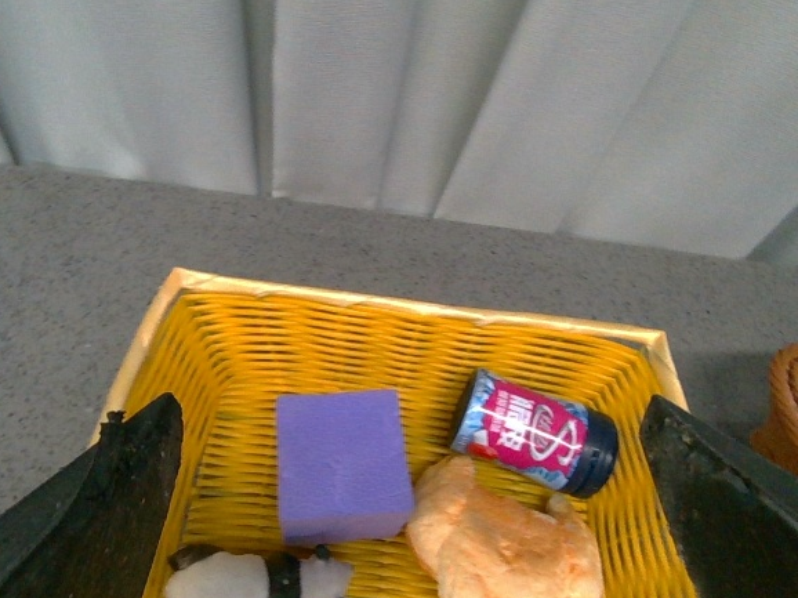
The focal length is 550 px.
Exercise: find the lateral displacement from the fingertips to the basket at (222, 341). -> 86 mm to the left, roughly.
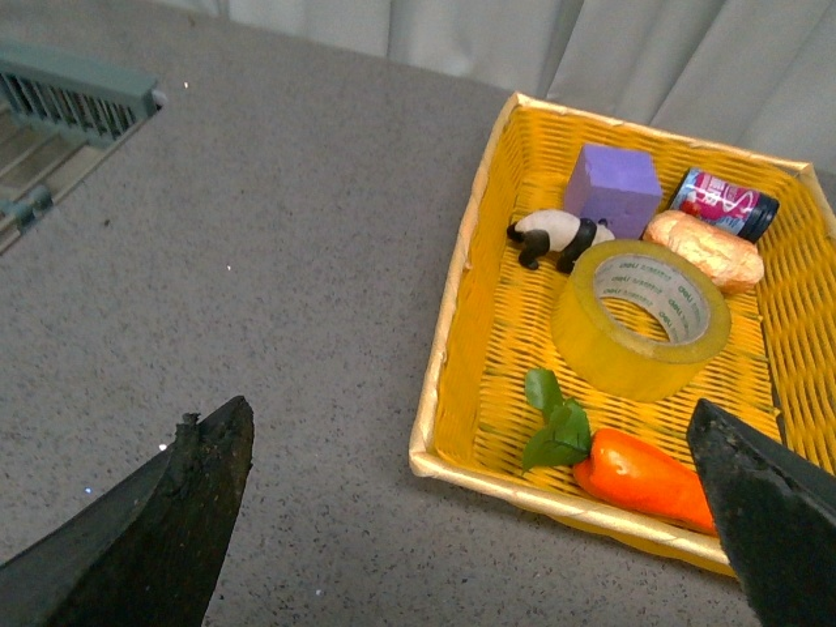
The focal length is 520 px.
Exercise: find the lateral displacement from the fingertips to the basket at (773, 375). -> 260 mm to the right, roughly.
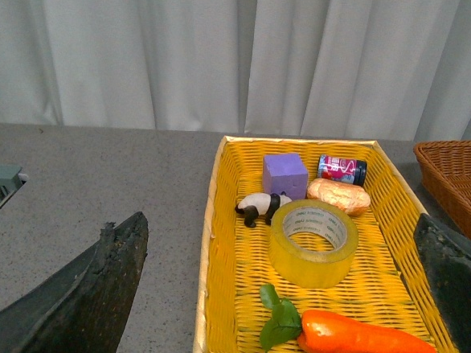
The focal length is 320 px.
Exercise: find the lateral displacement from the fingertips to the basket at (383, 290). -> 157 mm to the right, roughly.
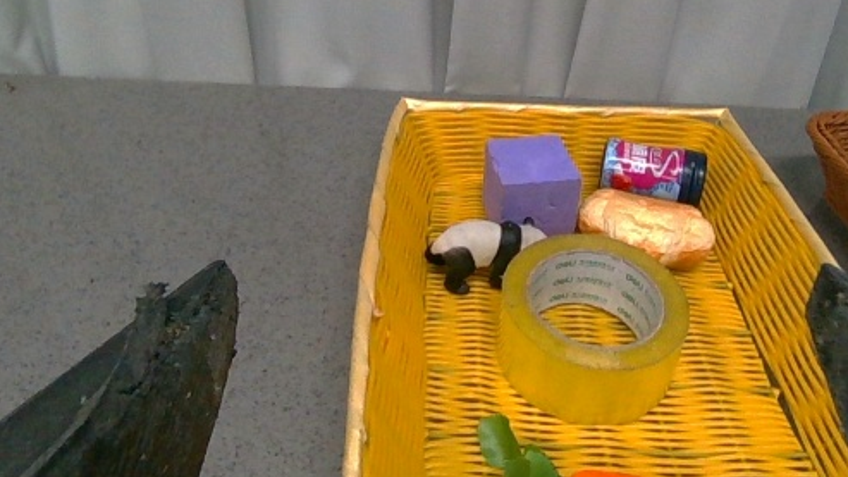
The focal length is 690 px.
Exercise: find the lateral displacement from the fingertips to the tape at (585, 383). -> 62 mm to the right, roughly.
